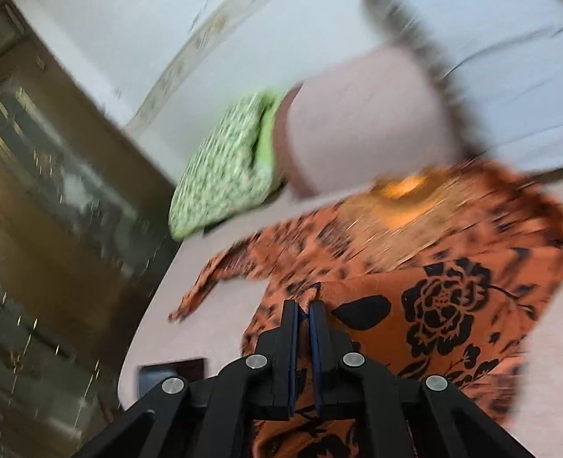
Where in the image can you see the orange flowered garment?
(439,288)

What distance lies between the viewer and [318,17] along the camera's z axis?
597mm

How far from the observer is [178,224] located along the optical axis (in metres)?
0.959

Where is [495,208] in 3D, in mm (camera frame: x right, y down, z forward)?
(288, -30, 281)

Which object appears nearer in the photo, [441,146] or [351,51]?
[441,146]

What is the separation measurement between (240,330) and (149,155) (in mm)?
1314

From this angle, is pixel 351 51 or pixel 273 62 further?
pixel 273 62

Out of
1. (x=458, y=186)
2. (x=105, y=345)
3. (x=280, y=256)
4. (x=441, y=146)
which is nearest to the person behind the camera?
(x=458, y=186)

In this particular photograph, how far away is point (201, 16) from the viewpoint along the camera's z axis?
70.5 centimetres

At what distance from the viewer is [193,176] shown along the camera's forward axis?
2.885ft

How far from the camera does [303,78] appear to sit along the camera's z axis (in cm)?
78.0

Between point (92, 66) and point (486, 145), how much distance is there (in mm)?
1702

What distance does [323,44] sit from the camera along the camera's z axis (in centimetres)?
66.2

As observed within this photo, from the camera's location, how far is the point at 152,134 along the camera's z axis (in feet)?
4.164

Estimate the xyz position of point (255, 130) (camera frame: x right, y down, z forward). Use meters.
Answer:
(-0.082, -0.307, 0.805)

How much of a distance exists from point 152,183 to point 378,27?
1.330 m

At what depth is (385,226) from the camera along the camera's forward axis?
43.1 cm

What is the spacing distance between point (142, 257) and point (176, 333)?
778 millimetres
